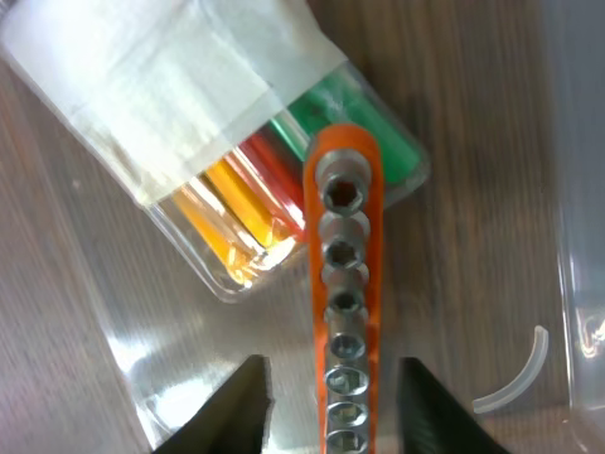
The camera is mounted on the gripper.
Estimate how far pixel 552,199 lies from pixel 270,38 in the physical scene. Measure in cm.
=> 10.0 centimeters
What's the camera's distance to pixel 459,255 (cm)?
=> 13.3 centimeters
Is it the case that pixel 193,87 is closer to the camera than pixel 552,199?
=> yes
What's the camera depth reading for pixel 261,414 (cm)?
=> 9.5 centimeters
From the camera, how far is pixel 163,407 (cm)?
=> 16.2 centimeters
